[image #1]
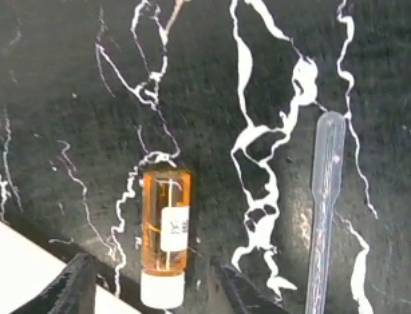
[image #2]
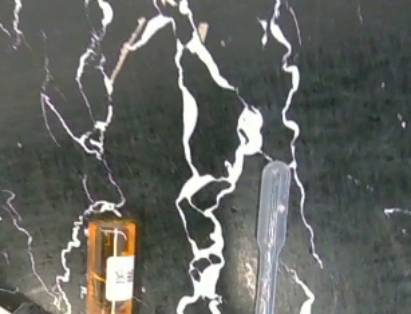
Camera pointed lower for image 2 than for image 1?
No.
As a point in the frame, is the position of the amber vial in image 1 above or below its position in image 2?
Above.
